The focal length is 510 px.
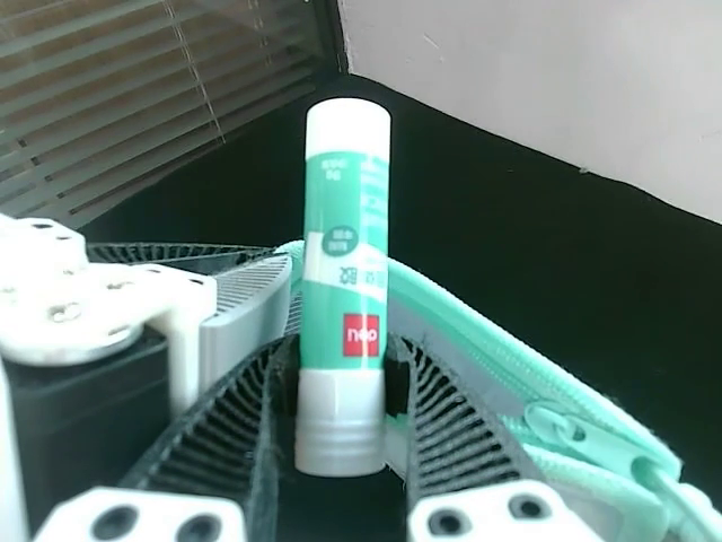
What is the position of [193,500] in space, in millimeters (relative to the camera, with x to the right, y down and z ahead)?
(-27, 34, 76)

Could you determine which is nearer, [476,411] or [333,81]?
[476,411]

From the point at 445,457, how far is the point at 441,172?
0.472 m

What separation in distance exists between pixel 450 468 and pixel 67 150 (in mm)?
559

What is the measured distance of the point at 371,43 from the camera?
623 millimetres

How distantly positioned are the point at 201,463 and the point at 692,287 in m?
0.420

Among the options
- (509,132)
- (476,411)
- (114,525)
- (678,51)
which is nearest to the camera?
(114,525)

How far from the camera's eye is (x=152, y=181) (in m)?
0.595

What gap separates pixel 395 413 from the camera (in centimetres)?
13.3

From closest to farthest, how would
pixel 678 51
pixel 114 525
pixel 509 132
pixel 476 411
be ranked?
1. pixel 114 525
2. pixel 476 411
3. pixel 678 51
4. pixel 509 132

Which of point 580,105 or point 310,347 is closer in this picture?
point 310,347

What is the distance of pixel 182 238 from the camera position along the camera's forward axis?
523mm

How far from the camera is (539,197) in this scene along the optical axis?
0.492 m

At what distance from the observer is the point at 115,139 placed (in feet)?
1.783

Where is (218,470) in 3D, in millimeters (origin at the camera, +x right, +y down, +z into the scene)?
(-28, 35, 91)

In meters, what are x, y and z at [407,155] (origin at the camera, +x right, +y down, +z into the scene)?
(0.038, -0.130, 0.570)

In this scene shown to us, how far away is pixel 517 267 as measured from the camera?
0.439 m

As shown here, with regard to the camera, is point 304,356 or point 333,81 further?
point 333,81

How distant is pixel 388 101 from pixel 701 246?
398mm

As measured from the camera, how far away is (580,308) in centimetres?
40.1

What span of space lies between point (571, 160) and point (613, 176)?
0.045 metres

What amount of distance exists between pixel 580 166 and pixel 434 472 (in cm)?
49.0

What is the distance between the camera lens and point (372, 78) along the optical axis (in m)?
0.680
